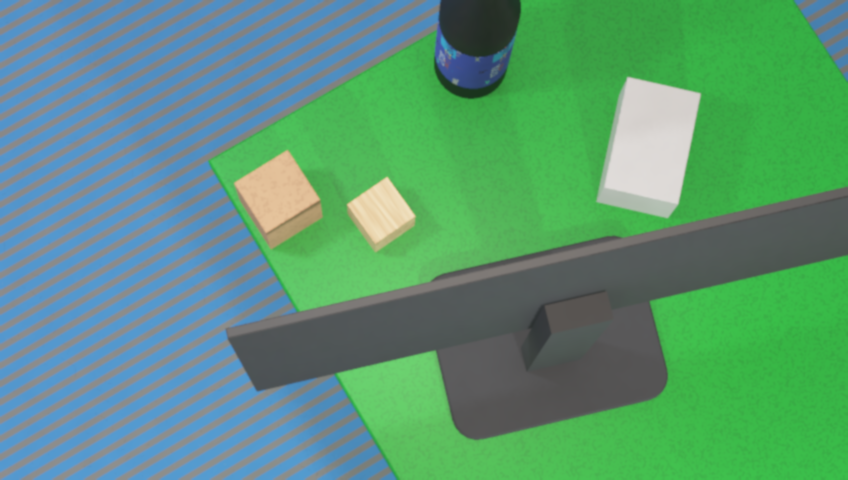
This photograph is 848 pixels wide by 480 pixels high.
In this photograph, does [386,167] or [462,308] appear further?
[386,167]

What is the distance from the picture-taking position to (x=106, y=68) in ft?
8.420

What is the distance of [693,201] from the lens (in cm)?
192.5

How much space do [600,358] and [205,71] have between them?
2.963 feet

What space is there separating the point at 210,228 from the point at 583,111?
29.50 inches

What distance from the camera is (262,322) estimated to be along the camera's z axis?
4.590ft

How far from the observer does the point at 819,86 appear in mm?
1951

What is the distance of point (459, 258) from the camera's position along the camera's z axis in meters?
1.907

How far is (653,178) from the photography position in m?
1.856

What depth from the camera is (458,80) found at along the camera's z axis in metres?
1.882

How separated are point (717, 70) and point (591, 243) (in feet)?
0.749

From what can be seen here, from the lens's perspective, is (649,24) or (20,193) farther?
(20,193)

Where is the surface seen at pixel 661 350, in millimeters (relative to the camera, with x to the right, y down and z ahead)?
(237, 110, 1886)

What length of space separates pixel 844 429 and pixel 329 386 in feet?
2.675

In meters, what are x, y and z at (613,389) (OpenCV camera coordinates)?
(0.188, 0.148, 1.876)

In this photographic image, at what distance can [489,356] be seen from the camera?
1.879 meters

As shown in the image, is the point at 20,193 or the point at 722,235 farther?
the point at 20,193

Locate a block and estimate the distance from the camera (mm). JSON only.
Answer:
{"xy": [381, 214], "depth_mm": 1864}
